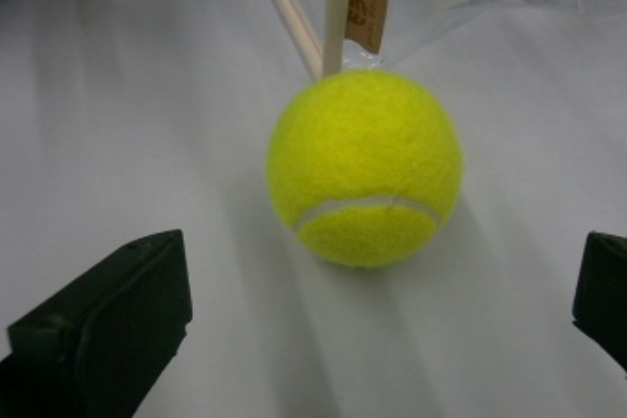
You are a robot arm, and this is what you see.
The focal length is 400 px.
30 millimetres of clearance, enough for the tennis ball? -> nope
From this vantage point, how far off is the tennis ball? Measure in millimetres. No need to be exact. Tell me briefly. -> It's 110 millimetres away.
